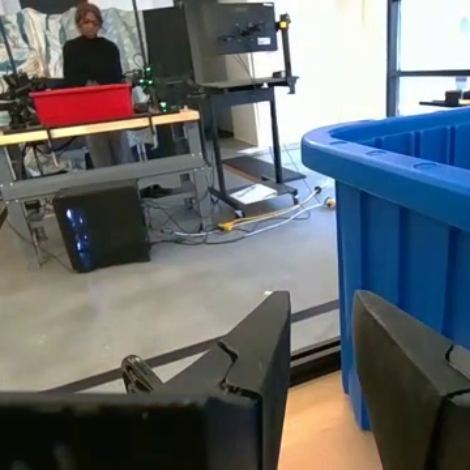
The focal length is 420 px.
Question: Is the breadth of the red tub smaller than 0.1 metres?
Answer: no

Question: Compute the depth of the red tub in camera coordinates. I need it in m. Tell me briefly.
Answer: 2.40 metres, roughly.

Question: need distance the workbench at (95, 128) to the person at (94, 38)
I need it in m. Tell me briefly.
Answer: Around 0.88 metres, point to point.

Question: Is the person or is the workbench the farther one from the camera? Tell me briefly.
Answer: The person, by depth.

